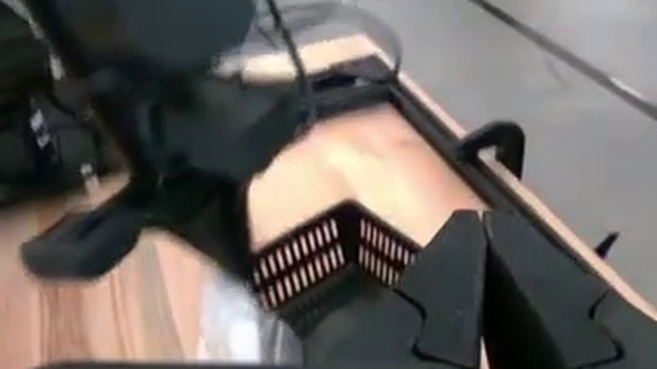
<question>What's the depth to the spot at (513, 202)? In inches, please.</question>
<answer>roughly 21.2 in</answer>
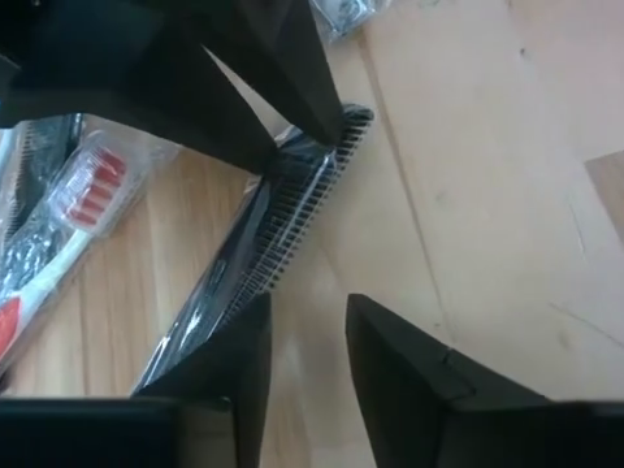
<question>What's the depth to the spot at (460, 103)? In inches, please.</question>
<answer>roughly 4.9 in</answer>
